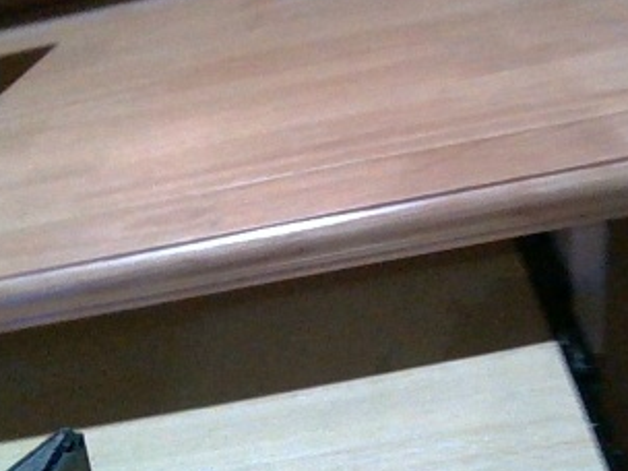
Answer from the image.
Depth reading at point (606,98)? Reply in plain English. About 34.3 cm.
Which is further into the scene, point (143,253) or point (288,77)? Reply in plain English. Point (288,77) sits farther back.
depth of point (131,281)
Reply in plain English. It's roughly 32.0 cm from the lens.
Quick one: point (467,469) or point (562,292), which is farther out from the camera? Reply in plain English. That's point (562,292).
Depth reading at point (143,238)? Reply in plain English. Somewhere near 32.8 cm.
